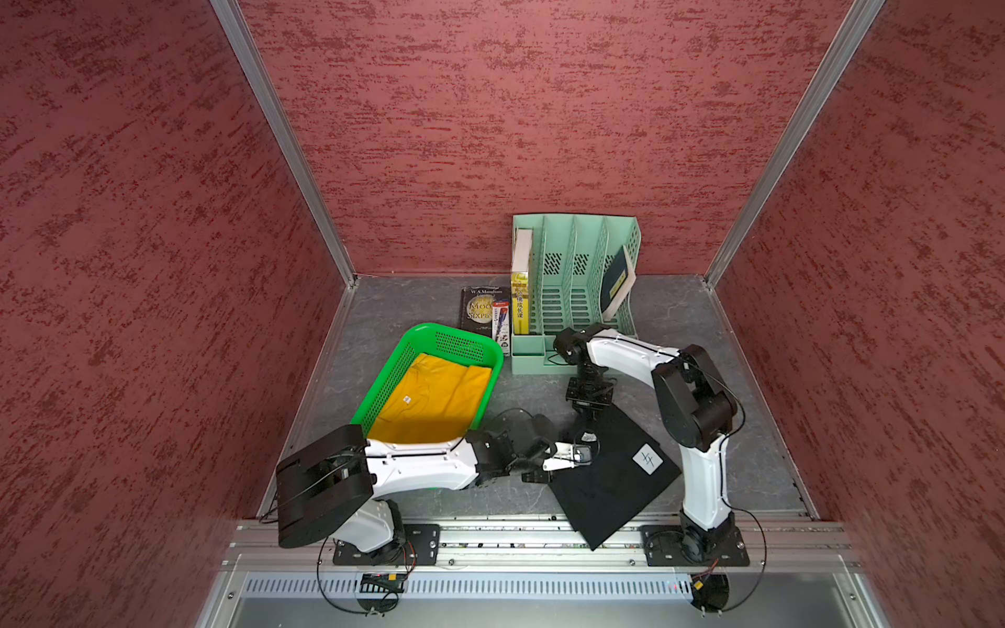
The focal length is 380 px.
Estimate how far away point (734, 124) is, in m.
0.89
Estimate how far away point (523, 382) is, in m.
0.99
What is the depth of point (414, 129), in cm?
89.4
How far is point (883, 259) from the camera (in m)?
0.69
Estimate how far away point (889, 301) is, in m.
0.69
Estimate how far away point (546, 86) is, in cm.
82.4
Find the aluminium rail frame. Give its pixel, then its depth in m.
(525, 572), 0.745 m
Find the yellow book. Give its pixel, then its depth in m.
(520, 270), 0.864 m
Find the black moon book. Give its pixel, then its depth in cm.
(477, 301), 114.0 cm
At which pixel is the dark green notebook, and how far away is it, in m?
(618, 277), 1.027 m
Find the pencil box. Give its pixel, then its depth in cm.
(501, 311), 109.3 cm
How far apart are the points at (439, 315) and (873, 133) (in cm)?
105.2
